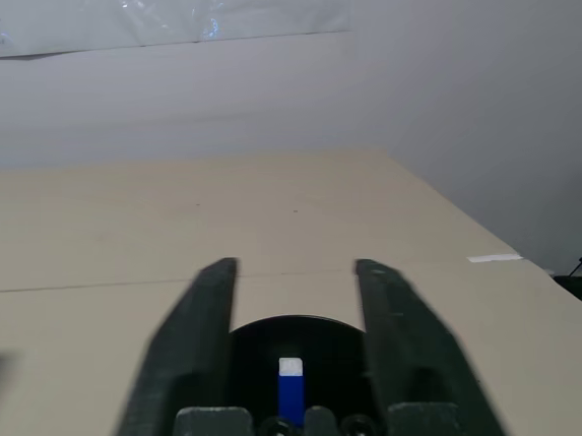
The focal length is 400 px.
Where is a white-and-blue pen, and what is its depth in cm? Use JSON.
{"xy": [288, 386], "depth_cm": 18.8}
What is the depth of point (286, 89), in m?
1.169
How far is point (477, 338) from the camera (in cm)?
35.6
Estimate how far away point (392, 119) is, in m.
1.222
